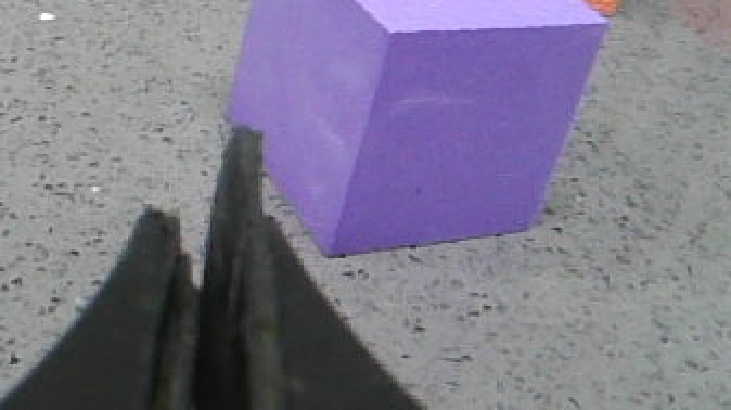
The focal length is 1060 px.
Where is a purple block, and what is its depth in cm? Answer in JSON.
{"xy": [413, 74], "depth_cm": 22.4}
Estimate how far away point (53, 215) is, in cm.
23.9
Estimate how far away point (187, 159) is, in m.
0.27
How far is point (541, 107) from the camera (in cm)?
24.5
